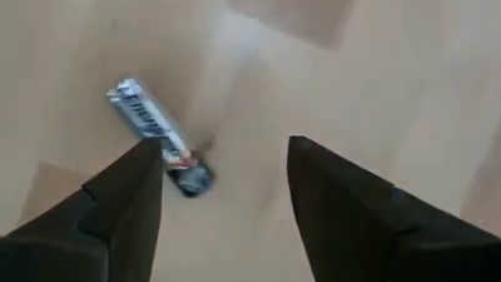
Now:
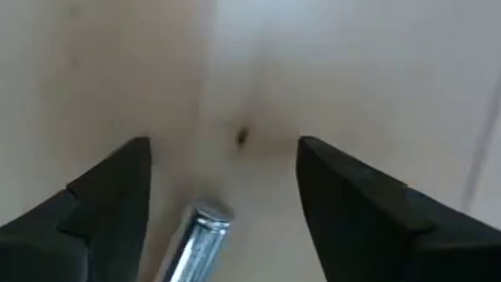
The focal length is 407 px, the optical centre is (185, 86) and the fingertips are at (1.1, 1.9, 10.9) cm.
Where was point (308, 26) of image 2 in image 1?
[272, 75]
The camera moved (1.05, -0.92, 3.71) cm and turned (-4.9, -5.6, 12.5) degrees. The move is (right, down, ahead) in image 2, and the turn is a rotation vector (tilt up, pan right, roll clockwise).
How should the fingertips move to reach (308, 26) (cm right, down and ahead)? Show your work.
Same point in image 1: (272, 75)
Lens distortion: small, but the parallax is too slight for a reliable depth
Depth by eye ≈ 10.5 cm
Right of the camera = (x − centre x) × depth / focal length = (308 − 185) × 10.5 / 407 = 3.2 cm
Down from the camera = (y − centre y) × depth / focal length = (26 − 86) × 10.5 / 407 = -1.5 cm
Offset = (right, down, depth) − fingertips = (3.2, -1.5, 10.5) − (1.1, 1.9, 10.9) = (2.1, -3.4, -0.4) cm
Between the fingers? no
